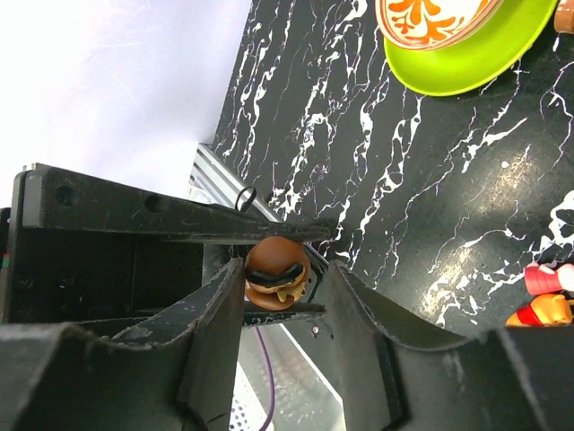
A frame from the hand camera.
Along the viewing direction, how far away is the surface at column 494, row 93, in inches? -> It's about 11.8 inches away.
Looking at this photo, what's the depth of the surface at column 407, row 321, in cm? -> 8.0 centimetres or so.
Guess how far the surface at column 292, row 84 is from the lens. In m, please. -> I'd estimate 0.496 metres.
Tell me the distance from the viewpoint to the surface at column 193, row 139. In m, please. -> The depth is 0.690 metres.
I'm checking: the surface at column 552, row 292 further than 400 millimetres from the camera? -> No.
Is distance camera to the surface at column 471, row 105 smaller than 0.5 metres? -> Yes.
